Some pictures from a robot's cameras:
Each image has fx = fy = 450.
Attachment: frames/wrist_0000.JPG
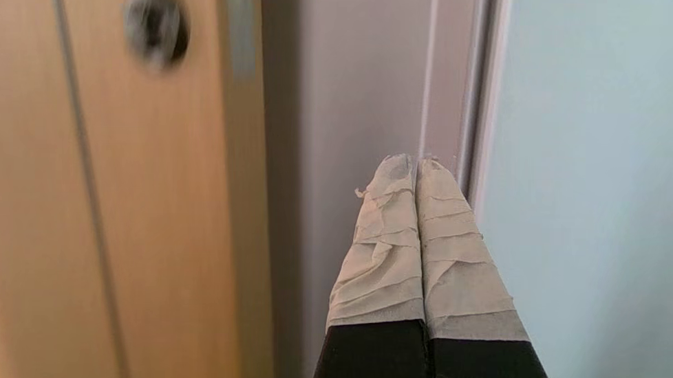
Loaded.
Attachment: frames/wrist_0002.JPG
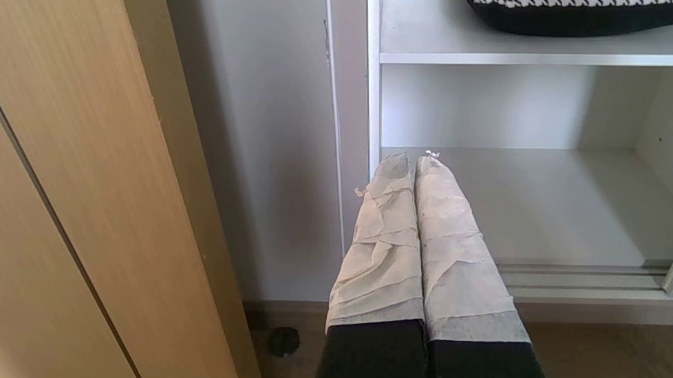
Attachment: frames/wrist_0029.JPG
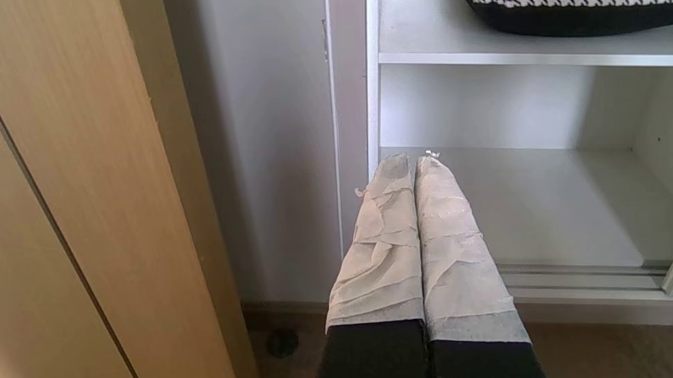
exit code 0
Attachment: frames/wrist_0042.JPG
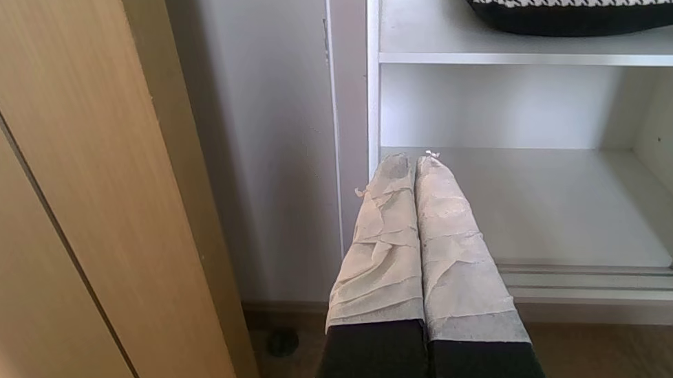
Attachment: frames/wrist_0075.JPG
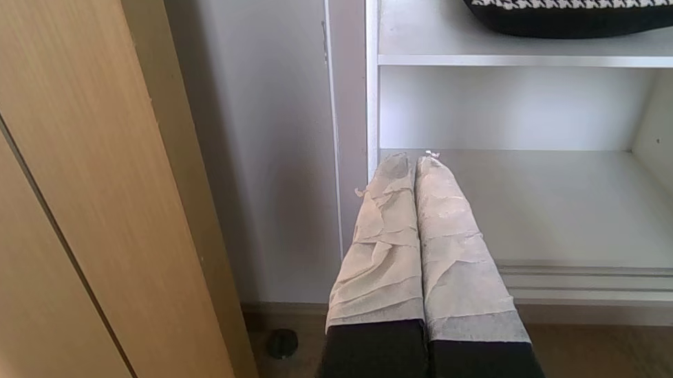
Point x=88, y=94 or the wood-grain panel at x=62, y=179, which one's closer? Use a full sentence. Looking at the wood-grain panel at x=62, y=179 and point x=88, y=94, the camera sits closer to point x=88, y=94.
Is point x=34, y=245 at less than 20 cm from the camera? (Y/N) N
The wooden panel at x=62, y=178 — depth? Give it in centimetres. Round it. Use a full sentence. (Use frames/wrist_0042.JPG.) The wooden panel at x=62, y=178 appears at a camera distance of 34 cm.
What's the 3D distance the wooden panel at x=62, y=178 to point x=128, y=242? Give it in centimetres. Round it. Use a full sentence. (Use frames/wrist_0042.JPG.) As the crow flies, the wooden panel at x=62, y=178 to point x=128, y=242 is 7 cm.
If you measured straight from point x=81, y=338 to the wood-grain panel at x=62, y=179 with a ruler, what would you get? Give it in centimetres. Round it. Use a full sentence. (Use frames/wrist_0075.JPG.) The real-world distance between point x=81, y=338 and the wood-grain panel at x=62, y=179 is approximately 23 cm.
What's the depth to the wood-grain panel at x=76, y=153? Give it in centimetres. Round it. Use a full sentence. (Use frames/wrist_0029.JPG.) Measured from the camera, the wood-grain panel at x=76, y=153 is 32 cm away.
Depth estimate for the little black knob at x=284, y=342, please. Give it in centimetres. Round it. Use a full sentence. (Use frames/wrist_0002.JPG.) The camera's distance to the little black knob at x=284, y=342 comes out to 91 cm.
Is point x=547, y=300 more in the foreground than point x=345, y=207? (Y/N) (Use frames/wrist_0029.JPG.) N
